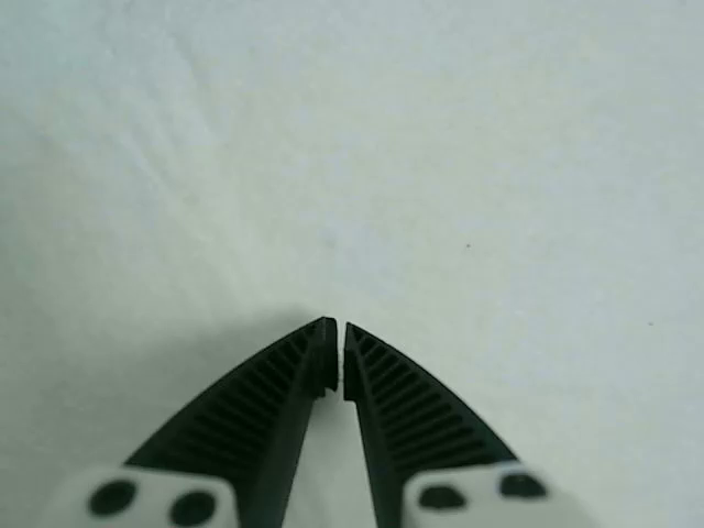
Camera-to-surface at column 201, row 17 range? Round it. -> approximately 13 centimetres
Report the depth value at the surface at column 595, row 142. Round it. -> approximately 14 centimetres
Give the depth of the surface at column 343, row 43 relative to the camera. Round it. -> approximately 13 centimetres
